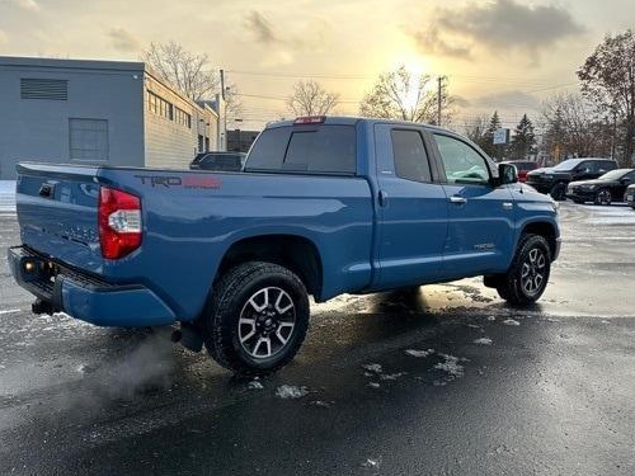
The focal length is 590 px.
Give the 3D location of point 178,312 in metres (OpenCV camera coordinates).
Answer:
(-0.92, 0.49, 3.85)

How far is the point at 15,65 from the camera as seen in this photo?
28833mm

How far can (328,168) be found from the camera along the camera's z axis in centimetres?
521

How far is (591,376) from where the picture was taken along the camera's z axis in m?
4.68

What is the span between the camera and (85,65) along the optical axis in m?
29.3

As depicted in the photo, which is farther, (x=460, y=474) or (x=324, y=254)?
(x=324, y=254)

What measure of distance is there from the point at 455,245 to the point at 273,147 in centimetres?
203

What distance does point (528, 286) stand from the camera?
6938 millimetres

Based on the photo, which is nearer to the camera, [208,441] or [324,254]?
[208,441]

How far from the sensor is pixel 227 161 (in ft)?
73.8

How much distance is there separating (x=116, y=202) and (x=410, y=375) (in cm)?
254

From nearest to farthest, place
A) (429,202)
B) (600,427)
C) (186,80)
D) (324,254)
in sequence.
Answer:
(600,427) < (324,254) < (429,202) < (186,80)

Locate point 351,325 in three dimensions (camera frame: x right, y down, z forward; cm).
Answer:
(34, 88, 588)

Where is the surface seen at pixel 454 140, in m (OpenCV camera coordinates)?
(1.39, -0.99, 6.04)

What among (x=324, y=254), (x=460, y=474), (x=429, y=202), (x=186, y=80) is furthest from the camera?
(x=186, y=80)

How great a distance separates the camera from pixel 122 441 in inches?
132

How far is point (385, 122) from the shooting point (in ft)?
17.2

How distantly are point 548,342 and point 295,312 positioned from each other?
2.59 metres

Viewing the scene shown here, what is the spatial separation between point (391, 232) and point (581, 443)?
2.20m

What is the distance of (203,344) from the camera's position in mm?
4657

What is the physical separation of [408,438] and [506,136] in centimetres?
6043

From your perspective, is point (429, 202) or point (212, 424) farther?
point (429, 202)

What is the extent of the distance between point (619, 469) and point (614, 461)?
8cm
